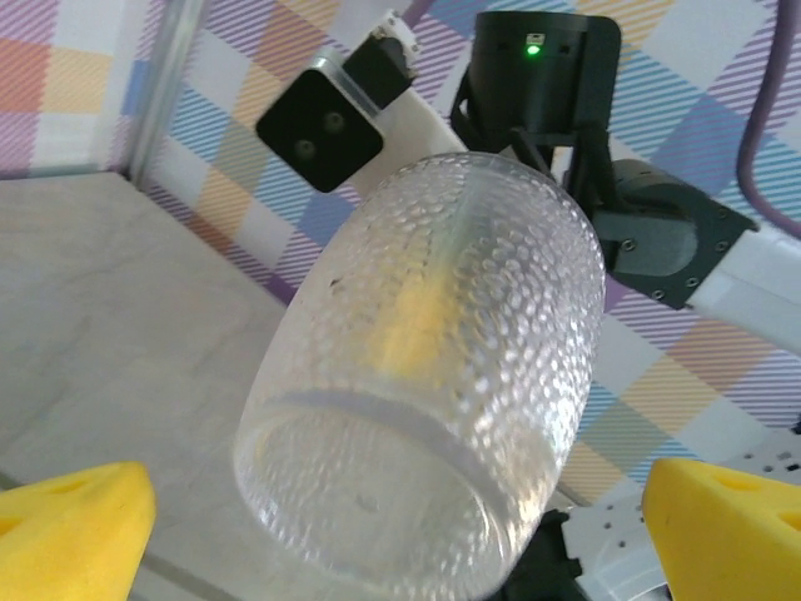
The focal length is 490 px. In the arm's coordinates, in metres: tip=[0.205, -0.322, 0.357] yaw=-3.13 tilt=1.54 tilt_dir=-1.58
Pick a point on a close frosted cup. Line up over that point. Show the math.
Close frosted cup: pixel (418, 397)
Where the gripper would land: (397, 488)
Offset right in the picture ≈ -0.013 m (measured parallel to the ground, though from here the point appears right of the landing spot)
Offset up in the picture ≈ -0.013 m (measured parallel to the ground, though from here the point appears above the landing spot)
Picture right, in the arm's axes = (cos(yaw), sin(yaw)) = (cos(-3.13), sin(-3.13)) = (-1.000, -0.012)
Picture up, in the arm's axes = (-sin(yaw), cos(yaw)) = (0.012, -1.000)
Move = offset right × picture right + offset up × picture up = -0.013 × (-1.000, -0.012) + (-0.013) × (0.012, -1.000) = (0.013, 0.013) m
New position = tip + move = (0.205, -0.322) + (0.013, 0.013) = (0.218, -0.309) m
Length of the move = √(0.013² + 0.013²) = 0.018 m
Lined up before moving (within 0.02 m)? 0.018 < 0.02, so yes
